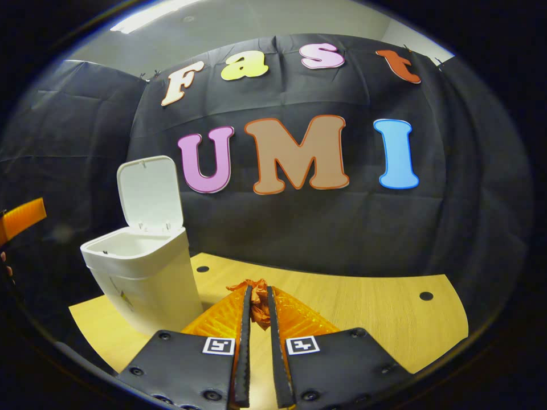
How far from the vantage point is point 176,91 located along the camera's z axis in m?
0.73

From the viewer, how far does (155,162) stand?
0.30m

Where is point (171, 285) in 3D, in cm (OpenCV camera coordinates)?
(-16.3, 14.5, 24.5)

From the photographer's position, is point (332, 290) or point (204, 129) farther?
point (204, 129)

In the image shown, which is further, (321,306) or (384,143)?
(384,143)

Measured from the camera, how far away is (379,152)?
49.9 centimetres

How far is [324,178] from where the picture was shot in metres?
0.55

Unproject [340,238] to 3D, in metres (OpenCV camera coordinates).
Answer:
(0.217, 0.118, 0.570)

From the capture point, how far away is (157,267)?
0.706 ft

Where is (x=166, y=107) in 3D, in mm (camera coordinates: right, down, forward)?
(-528, -590, 732)

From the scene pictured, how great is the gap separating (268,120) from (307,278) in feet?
1.92

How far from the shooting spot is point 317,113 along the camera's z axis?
0.53 m

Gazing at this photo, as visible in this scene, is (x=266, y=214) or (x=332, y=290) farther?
(x=266, y=214)

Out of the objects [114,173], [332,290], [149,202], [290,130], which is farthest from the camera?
[114,173]

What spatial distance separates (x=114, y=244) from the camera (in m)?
0.28

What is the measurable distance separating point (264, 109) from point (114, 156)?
38.52 inches

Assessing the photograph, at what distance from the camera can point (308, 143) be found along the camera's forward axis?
550mm

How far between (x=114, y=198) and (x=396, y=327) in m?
1.44

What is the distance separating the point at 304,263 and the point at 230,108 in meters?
0.70

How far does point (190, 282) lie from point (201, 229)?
0.43m

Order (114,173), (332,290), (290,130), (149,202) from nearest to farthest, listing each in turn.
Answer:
(149,202) → (332,290) → (290,130) → (114,173)

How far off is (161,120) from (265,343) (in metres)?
1.08

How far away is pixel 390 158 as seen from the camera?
0.49 m
